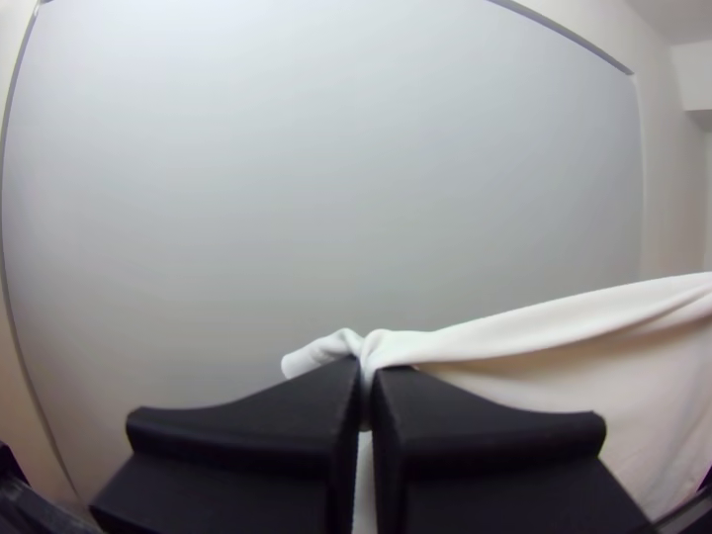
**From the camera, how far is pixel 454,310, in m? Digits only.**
0.720

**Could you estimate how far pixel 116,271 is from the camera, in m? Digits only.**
0.561

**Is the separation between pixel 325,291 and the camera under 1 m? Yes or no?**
yes

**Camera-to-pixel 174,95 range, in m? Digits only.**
0.546

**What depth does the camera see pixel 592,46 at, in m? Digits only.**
0.723

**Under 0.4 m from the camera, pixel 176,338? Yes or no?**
no

